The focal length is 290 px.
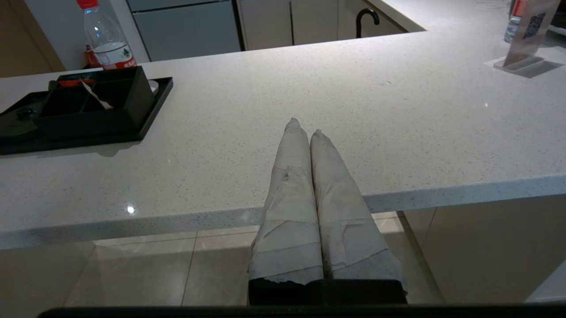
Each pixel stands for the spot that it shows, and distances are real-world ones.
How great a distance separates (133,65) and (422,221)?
1104 millimetres

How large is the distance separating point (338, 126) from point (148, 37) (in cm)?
181.4

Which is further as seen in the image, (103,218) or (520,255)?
(520,255)

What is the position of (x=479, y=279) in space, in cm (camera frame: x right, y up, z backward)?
(56.8, -34.6, -83.9)

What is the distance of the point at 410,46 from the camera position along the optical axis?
74.1 centimetres

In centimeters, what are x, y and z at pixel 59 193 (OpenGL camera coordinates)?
(-34.3, -4.9, -43.1)

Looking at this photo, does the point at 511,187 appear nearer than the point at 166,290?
Yes

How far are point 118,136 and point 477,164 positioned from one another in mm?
583

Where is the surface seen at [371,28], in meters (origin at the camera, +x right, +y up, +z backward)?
(0.336, 0.519, -1.120)

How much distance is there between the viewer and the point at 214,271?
4.057ft

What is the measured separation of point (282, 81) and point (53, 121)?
0.438m

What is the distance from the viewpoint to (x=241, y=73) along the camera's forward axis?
70.6 centimetres

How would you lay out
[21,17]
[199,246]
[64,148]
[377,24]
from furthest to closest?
[21,17]
[199,246]
[377,24]
[64,148]

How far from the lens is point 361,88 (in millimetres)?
594

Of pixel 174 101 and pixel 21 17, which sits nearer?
pixel 174 101

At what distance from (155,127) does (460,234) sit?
3.000ft

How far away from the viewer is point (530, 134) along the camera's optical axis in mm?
444

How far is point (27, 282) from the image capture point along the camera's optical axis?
3.478ft

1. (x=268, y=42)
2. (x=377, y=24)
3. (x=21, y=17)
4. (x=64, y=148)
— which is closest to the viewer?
(x=64, y=148)

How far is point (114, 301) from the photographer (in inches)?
46.71

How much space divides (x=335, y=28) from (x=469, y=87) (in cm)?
158.4

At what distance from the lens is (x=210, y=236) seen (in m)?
1.377

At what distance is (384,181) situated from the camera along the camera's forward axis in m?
0.394
